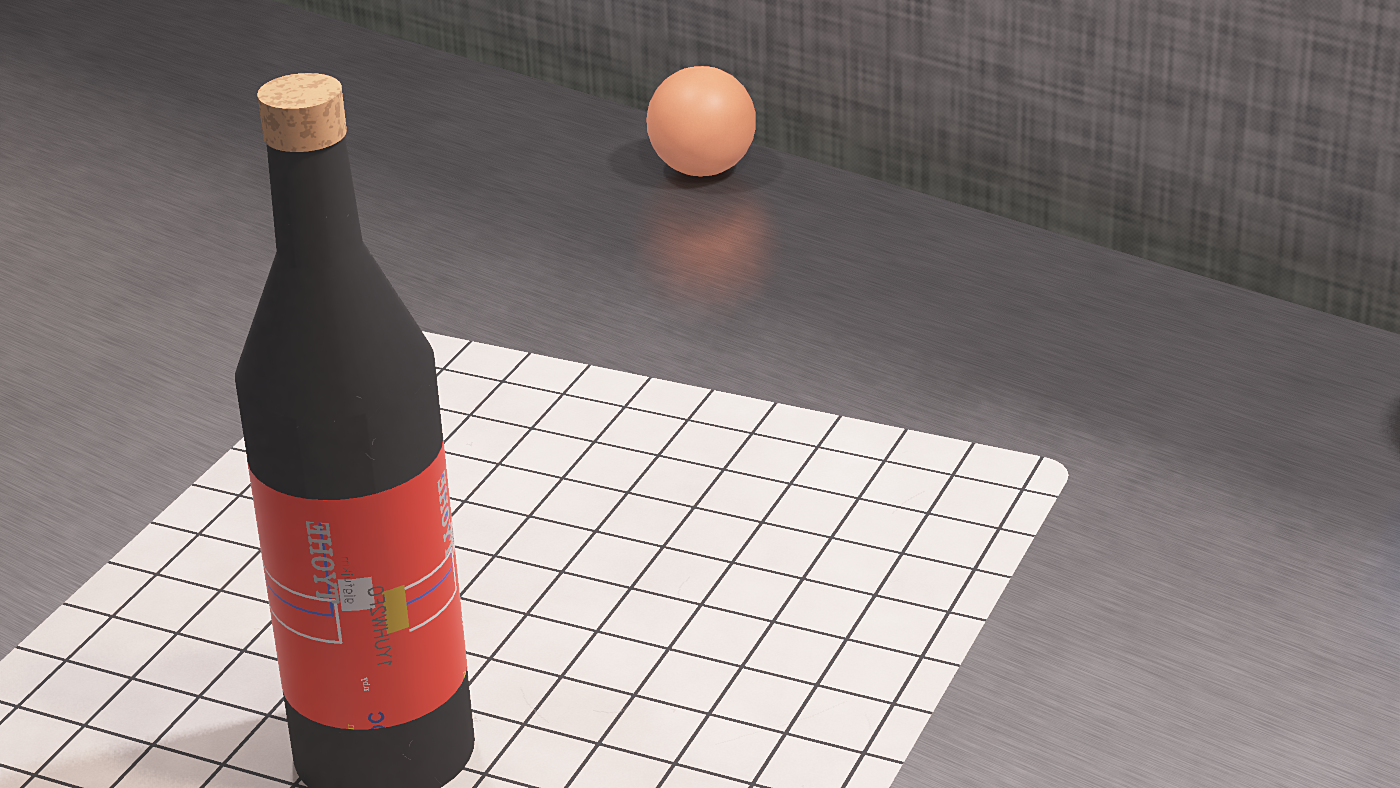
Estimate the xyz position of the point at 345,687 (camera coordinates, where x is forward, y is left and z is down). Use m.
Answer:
(1.015, 0.140, 0.116)

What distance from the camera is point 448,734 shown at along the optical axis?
104.7 centimetres

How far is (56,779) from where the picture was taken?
42.07 inches

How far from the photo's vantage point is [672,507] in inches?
48.17

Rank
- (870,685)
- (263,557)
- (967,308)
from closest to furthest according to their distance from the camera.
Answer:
1. (263,557)
2. (870,685)
3. (967,308)

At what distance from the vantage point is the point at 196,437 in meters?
1.293

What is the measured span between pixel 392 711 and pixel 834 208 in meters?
0.550

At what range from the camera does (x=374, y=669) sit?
101.1 cm

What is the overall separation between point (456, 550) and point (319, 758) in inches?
7.07

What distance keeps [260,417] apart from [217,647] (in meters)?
0.216

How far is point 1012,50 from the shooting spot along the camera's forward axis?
147.4 cm

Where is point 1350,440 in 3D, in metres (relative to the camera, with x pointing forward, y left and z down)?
(1.252, -0.316, 0.023)

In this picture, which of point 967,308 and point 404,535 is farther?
point 967,308

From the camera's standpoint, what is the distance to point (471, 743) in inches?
42.16

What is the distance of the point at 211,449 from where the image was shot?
1283mm

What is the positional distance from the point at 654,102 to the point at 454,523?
0.372 m
